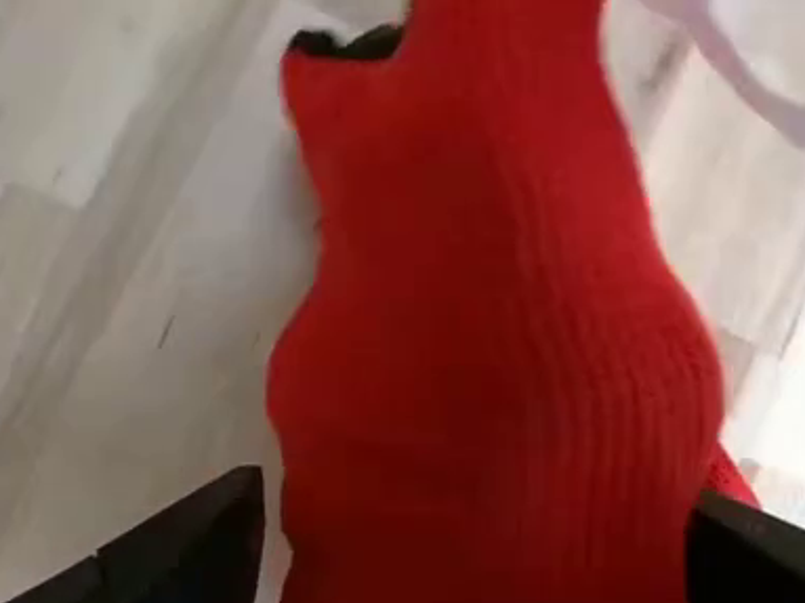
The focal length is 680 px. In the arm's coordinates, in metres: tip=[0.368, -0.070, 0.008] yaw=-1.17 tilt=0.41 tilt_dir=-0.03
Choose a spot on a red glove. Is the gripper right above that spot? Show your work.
Red glove: at (486, 375)
Where the gripper would land: (461, 491)
Offset right in the image ≈ -0.003 m
Offset up in the image ≈ 0.019 m
Image right, in the arm's axes = (cos(yaw), sin(yaw)) = (cos(-1.17), sin(-1.17)) = (0.390, -0.921)
Image up, in the arm's axes = (-sin(yaw), cos(yaw)) = (0.921, 0.390)
Move = offset right · image right + offset up · image up = -0.003 · (0.390, -0.921) + 0.019 · (0.921, 0.390) = (0.016, 0.010) m
Target = tip + move = (0.368, -0.070) + (0.016, 0.010) = (0.384, -0.060) m
Length of the move = √(0.016² + 0.010²) = 0.019 m
Lined up (within 0.02 m)? 0.019 < 0.02, so yes
